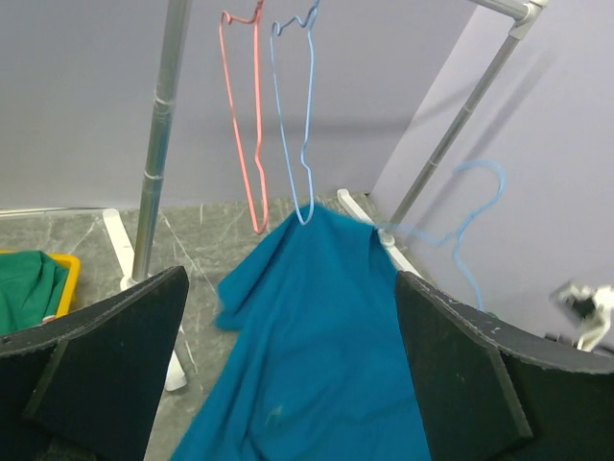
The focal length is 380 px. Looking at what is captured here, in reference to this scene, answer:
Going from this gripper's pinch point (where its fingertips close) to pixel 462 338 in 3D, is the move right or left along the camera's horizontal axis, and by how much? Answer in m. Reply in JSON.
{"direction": "right", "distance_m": 0.042}

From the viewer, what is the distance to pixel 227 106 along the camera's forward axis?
0.713 m

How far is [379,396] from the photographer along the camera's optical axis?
1.912 feet

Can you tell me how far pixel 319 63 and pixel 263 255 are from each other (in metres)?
0.391

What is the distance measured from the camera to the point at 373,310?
70.7cm

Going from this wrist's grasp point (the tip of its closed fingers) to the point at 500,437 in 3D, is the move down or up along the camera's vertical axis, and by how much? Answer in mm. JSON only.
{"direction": "down", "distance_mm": 21}

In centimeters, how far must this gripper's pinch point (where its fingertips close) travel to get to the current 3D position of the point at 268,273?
56.1

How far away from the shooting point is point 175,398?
53.5cm

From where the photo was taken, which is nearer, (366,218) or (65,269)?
(65,269)

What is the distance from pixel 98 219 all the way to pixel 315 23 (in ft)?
1.785

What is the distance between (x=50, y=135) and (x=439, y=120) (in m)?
0.796

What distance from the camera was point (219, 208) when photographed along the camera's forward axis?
0.843m

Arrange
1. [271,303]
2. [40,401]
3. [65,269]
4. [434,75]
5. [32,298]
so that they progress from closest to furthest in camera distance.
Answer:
[40,401], [32,298], [65,269], [271,303], [434,75]

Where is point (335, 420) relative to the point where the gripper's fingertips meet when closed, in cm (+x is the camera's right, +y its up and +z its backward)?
(4.9, -25.5, -39.5)

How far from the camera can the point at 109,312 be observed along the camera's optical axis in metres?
0.095

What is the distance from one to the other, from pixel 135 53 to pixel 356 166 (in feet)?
1.942

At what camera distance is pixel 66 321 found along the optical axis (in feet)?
0.295

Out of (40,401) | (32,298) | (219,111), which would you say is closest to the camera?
(40,401)

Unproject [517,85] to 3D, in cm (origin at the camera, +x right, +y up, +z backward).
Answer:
(41.7, 28.9, -73.1)

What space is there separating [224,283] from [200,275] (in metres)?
0.056

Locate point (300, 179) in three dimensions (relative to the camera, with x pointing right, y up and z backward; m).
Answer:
(-0.012, 0.134, -0.940)

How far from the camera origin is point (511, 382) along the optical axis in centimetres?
6.5

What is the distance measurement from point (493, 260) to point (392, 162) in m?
0.374

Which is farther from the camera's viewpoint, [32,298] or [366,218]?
[366,218]

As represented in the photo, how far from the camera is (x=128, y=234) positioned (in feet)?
2.326

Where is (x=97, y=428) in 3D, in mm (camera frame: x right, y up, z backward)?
(-49, -46, -87)

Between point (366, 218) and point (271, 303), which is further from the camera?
point (366, 218)
